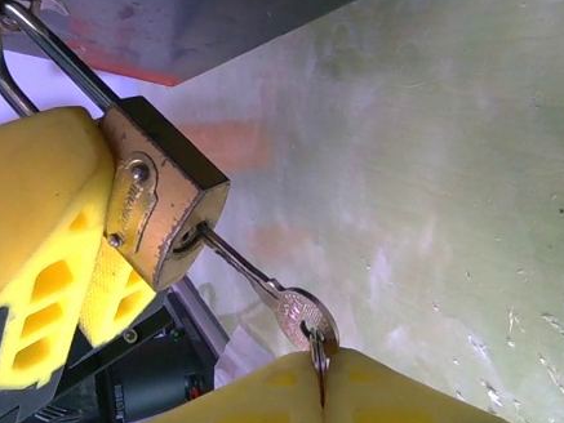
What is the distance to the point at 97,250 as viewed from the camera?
0.106 m

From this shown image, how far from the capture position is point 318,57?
188 mm

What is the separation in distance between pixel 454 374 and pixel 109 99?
0.113 metres

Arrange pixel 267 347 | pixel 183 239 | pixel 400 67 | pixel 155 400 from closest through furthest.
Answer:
pixel 183 239
pixel 400 67
pixel 267 347
pixel 155 400

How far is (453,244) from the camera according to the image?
13.2cm

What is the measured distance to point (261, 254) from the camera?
0.898ft

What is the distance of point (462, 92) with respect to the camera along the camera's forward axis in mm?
121

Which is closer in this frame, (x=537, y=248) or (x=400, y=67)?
(x=537, y=248)

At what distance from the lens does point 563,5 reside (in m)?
0.093

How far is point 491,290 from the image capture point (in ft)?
0.400

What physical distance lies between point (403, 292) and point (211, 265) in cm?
24.4

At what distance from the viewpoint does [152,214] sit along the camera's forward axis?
0.303 feet

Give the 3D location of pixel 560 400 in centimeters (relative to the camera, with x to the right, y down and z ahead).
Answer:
(6.0, 4.1, 10.7)

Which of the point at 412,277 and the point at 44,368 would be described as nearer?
the point at 44,368

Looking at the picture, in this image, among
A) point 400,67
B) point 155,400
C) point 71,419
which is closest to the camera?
point 400,67

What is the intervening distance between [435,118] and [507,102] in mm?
25

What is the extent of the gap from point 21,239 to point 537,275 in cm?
10.4

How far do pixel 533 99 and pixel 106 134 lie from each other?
0.284 feet

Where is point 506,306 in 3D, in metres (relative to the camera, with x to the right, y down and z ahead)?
(0.054, 0.023, 0.118)

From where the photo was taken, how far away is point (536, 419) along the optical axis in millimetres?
115

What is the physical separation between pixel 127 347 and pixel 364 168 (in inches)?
3.74

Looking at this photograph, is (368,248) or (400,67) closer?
(400,67)

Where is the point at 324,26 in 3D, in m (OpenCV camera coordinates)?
(0.016, -0.068, 0.179)
